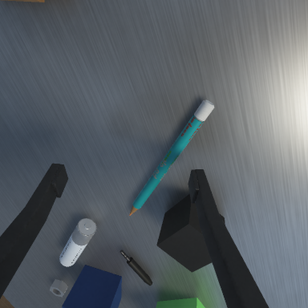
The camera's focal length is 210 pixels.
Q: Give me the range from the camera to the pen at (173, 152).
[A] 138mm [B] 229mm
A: A
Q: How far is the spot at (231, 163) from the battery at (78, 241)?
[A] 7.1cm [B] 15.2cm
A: B
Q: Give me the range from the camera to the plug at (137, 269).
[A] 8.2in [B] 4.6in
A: A
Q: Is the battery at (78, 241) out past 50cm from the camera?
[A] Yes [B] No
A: B
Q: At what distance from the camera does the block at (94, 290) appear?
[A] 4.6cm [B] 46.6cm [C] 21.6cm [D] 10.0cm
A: C
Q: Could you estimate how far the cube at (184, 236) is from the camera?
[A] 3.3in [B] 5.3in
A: B
